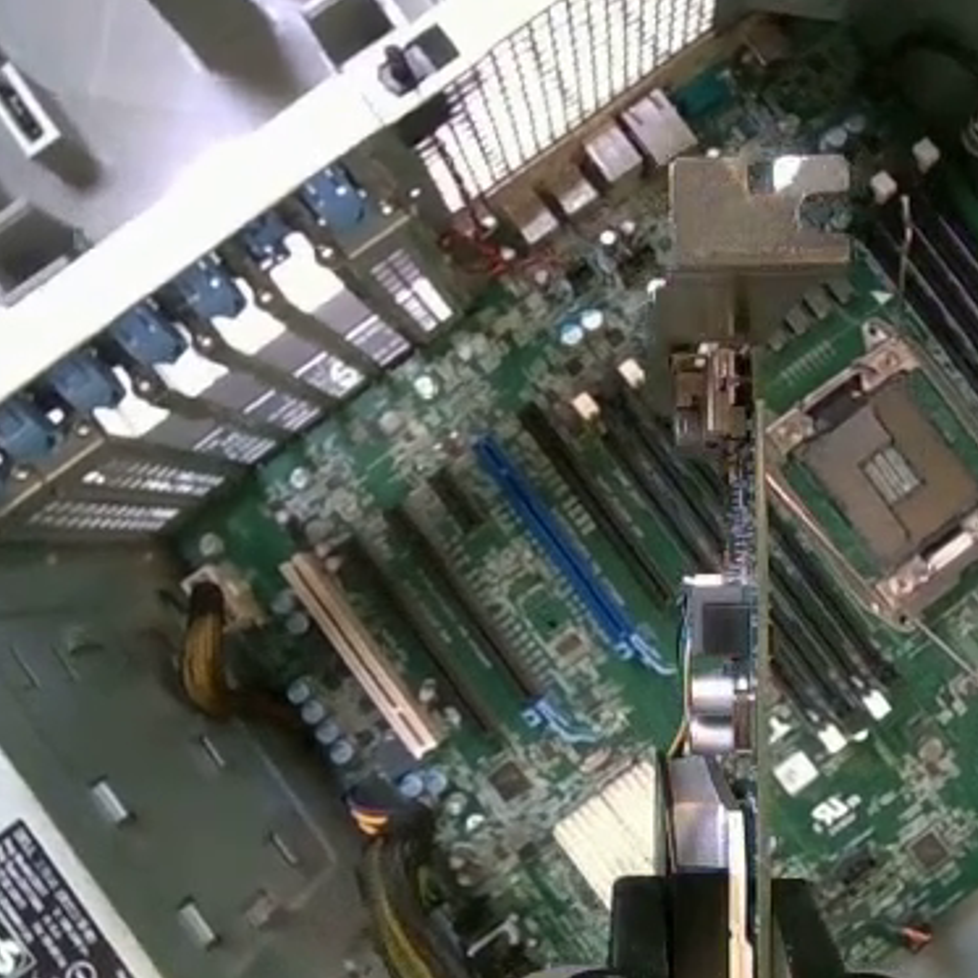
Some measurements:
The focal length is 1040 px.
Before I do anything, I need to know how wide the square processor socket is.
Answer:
4.7 cm.
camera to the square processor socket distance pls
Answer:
38.6 cm.
